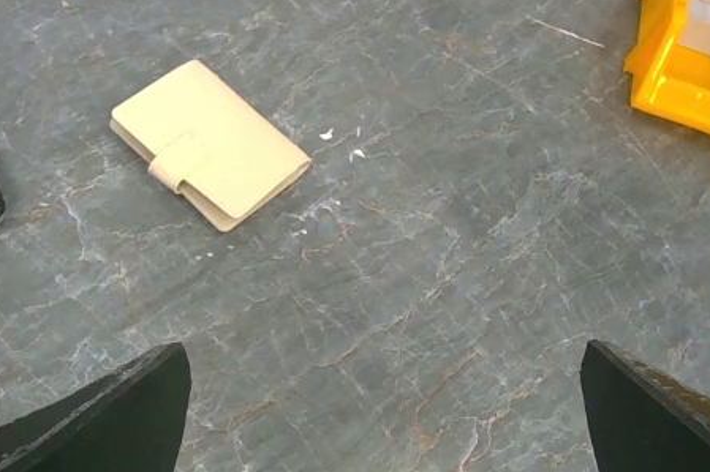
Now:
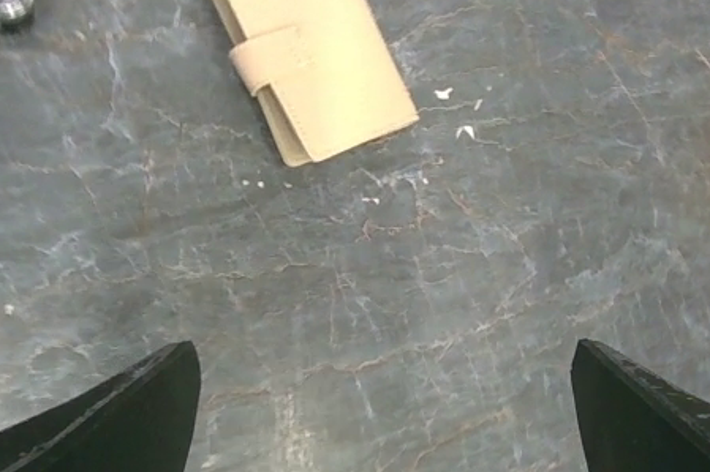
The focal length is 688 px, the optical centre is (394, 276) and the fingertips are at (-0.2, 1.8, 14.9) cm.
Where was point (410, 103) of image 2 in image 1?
[300, 151]
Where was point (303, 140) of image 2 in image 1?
[224, 208]
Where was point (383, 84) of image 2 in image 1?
[274, 146]
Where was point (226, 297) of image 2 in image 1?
[214, 344]
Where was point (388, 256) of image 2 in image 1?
[330, 268]
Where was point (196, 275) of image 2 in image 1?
[185, 336]
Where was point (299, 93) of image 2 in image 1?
[209, 177]
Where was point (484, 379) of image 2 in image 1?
[449, 332]
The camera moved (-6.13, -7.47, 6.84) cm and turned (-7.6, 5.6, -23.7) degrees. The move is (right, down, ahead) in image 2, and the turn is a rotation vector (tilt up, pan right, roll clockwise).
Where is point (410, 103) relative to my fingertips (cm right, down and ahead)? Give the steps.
In image 1: (300, 151)
Lens distortion: small
Corrected for the turn = (300, 151) rotated by (7.6, -5.6, 23.7) degrees = (308, 10)
Disparity in x = 308 - 410 = -102 px
Pixels from centre = 308 - 394 = -86 px
Depth = (focal length * move right - pixels from centre * move ahead) / disparity = (688 * (-6.13) - (-86) * 6.84) / (-102) = (-4217.44 - (-588.24)) / (-102) = -3629.2 / (-102) = 35.6 cm
Right of the camera = (x - centre x) * depth / focal length = (410 - 394) * 35.6 / 688 = 0.8 cm
Down from the camera = (y - centre y) * depth / focal length = (103 - 276) * 35.6 / 688 = -9.0 cm
From the fingertips = (right, down, depth) - fingertips = (0.8, -9.0, 35.6) - (-0.2, 1.8, 14.9) = (1.0, -10.8, 20.7) cm
If I closed now, would that point be between the fingertips? no
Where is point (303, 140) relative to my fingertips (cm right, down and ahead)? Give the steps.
In image 1: (224, 208)
Lens distortion: small
Corrected for the turn = (224, 208) rotated by (7.6, -5.6, 23.7) degrees = (210, 32)
Disparity in y = 32 - 140 = -108 px
Pixels from centre = 32 - 276 = -244 px
Depth = (focal length * move down - pixels from centre * move ahead) / disparity = (688 * (-7.47) - (-244) * 6.84) / (-108) = (-5139.36 - (-1668.96)) / (-108) = -3470.4 / (-108) = 32.1 cm
Right of the camera = (x - centre x) * depth / focal length = (303 - 394) * 32.1 / 688 = -4.2 cm
Down from the camera = (y - centre y) * depth / focal length = (140 - 276) * 32.1 / 688 = -6.3 cm
From the fingertips = (right, down, depth) - fingertips = (-4.2, -6.3, 32.1) - (-0.2, 1.8, 14.9) = (-4.0, -8.1, 17.2) cm
If I closed now, would that point be between the fingertips? no
